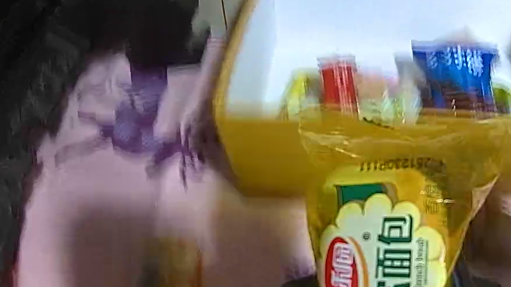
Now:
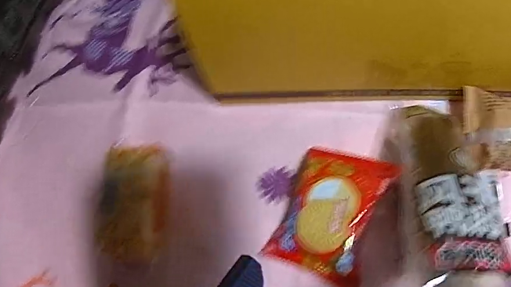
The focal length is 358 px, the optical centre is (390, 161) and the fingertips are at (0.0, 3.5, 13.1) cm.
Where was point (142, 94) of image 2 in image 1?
[174, 182]
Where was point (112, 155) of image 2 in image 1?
[151, 242]
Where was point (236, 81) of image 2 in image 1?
[262, 184]
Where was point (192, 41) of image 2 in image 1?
[223, 146]
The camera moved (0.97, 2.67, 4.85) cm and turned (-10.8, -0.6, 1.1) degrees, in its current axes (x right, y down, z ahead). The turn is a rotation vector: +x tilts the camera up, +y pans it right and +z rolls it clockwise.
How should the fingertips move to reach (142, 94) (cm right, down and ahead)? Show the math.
In image 1: (174, 182)
Lens distortion: too large to triangulate
Estimated depth ≈ 24.5 cm
Right of the camera ≈ -20.9 cm
Down from the camera ≈ -5.6 cm
From the fingertips = (right, down, depth) - fingertips = (-20.9, -5.6, 24.5) - (0.0, 3.5, 13.1) = (-20.9, -9.1, 11.4) cm
Would the fingertips close on that exact spot? no
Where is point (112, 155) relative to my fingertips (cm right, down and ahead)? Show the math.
In image 1: (151, 242)
Lens distortion: too large to triangulate
Estimated depth ≈ 19.3 cm
Right of the camera ≈ -19.3 cm
Down from the camera ≈ -0.4 cm
From the fingertips = (right, down, depth) - fingertips = (-19.3, -0.4, 19.3) - (0.0, 3.5, 13.1) = (-19.3, -3.9, 6.2) cm
Would the fingertips close on that exact spot? no
